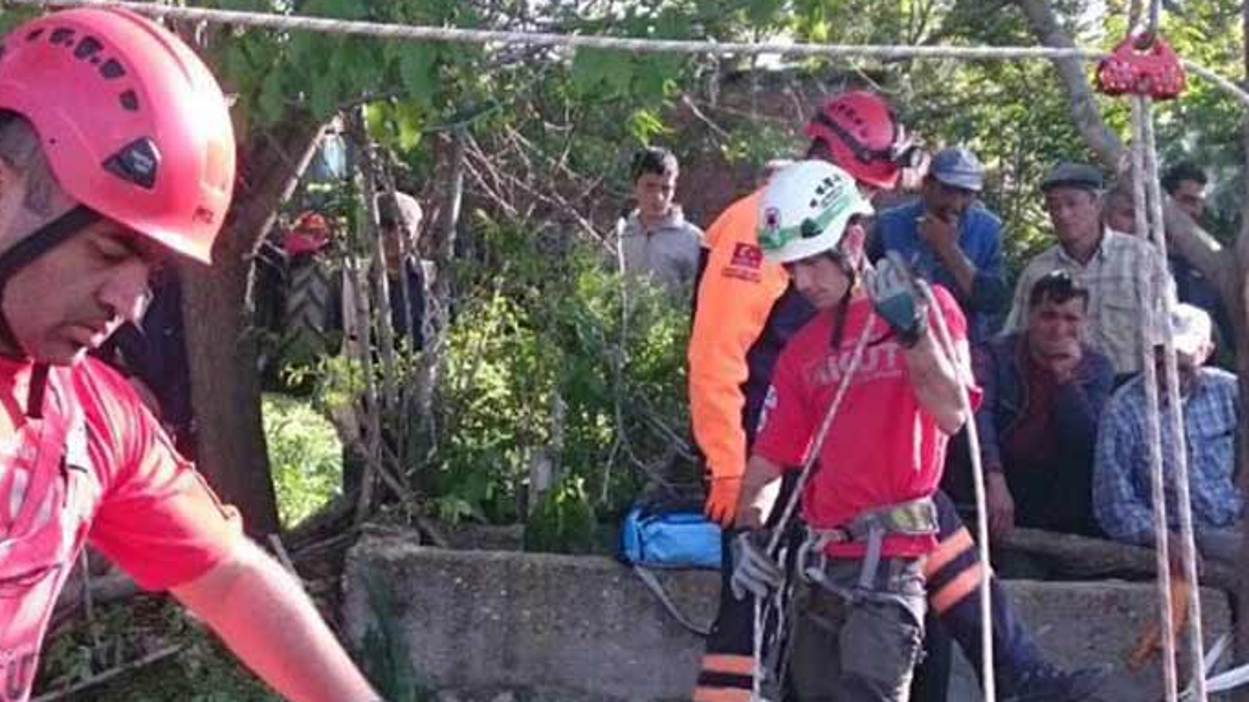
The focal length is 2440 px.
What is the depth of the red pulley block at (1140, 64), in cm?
414.1
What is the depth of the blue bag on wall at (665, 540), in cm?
817.2
